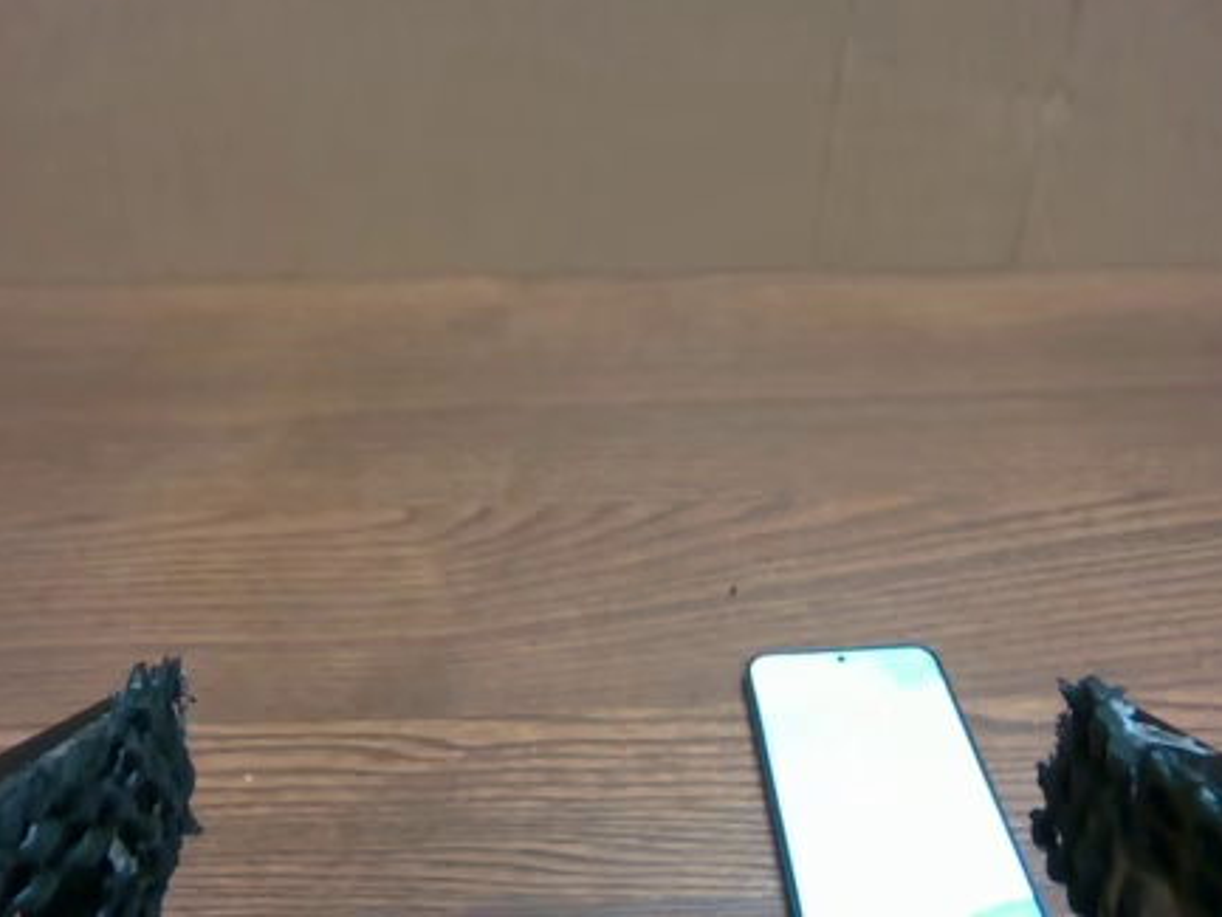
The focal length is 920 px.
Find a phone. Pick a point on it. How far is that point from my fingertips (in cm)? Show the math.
Where the fingertips would meet: pixel (619, 734), depth ≈ 9.5 cm
Phone: pixel (887, 808), depth ≈ 30.4 cm
Forward = object depth - fingertip depth = 30.4 - 9.5 = 20.9 cm
Right of the fingertips ≈ 8.7 cm
Down from the fingertips ≈ 9.9 cm
Straight-line distance = √(forward² + right² + down²) = √(20.9² + 8.7² + 9.9²) = 24.7 cm
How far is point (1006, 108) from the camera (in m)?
0.61
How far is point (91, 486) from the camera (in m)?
0.46
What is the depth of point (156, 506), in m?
0.44
